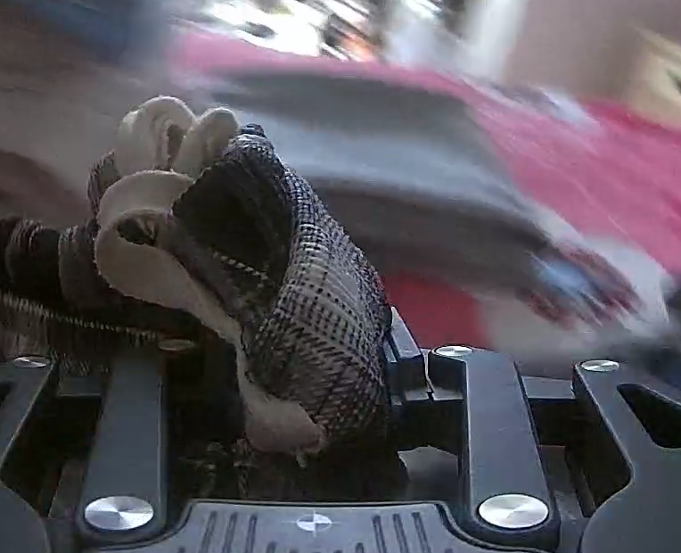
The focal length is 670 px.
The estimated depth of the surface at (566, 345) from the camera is 0.406 m.
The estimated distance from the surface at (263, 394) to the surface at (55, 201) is 0.248 m.
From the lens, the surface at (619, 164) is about 0.757 m away.
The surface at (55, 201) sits 0.308 m from the camera.
